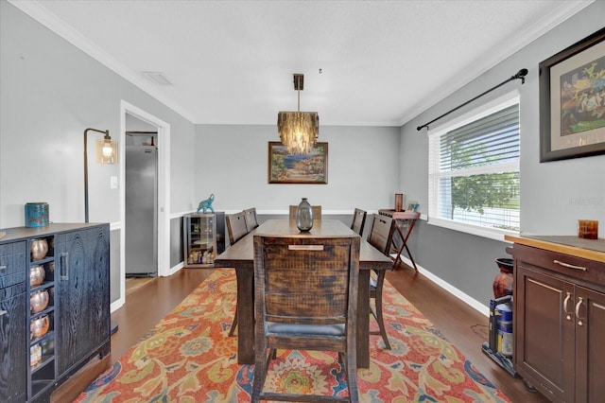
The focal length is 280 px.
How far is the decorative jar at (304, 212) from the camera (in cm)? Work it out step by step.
Opposite edges: (304, 197), (304, 232)
Actual size ~ 29.6 cm
Size in the image = 232 - 197 = 35 px
Depth = focal length * actual size / size in the image = 280 * 29.6 / 35 = 236.8 cm
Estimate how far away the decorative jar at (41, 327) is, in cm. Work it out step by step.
Opposite edges: (48, 315), (31, 339)
Actual size ~ 16.5 cm
Size in the image = sqrt((48 - 31)**2 + (339 - 315)**2) = 29 px
Depth = focal length * actual size / size in the image = 280 * 16.5 / 29 = 159.3 cm
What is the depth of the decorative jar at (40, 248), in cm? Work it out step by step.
Opposite edges: (39, 238), (39, 260)
Actual size ~ 12.1 cm
Size in the image = 260 - 238 = 22 px
Depth = focal length * actual size / size in the image = 280 * 12.1 / 22 = 154.0 cm
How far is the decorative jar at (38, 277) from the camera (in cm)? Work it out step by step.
Opposite edges: (37, 264), (37, 286)
Actual size ~ 12.0 cm
Size in the image = 286 - 264 = 22 px
Depth = focal length * actual size / size in the image = 280 * 12.0 / 22 = 152.7 cm
